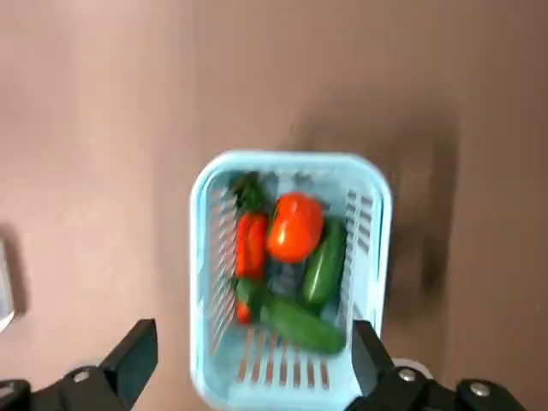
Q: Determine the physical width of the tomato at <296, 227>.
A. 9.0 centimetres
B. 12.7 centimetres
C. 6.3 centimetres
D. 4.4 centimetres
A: C. 6.3 centimetres
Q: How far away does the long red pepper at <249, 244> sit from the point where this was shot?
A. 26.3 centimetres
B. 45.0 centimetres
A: B. 45.0 centimetres
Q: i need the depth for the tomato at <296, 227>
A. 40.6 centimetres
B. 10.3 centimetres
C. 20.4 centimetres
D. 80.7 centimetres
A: A. 40.6 centimetres
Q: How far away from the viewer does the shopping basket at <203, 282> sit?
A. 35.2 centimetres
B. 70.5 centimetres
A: A. 35.2 centimetres
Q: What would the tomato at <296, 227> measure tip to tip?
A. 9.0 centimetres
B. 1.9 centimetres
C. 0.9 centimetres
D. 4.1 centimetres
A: A. 9.0 centimetres
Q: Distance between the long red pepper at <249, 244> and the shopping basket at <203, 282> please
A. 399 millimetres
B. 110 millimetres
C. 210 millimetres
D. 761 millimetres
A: B. 110 millimetres
